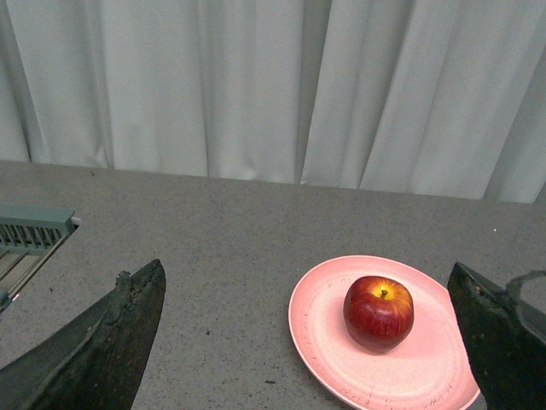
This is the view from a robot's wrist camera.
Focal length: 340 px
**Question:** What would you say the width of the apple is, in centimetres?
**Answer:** 7.4 cm.

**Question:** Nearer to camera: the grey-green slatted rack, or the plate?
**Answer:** The plate.

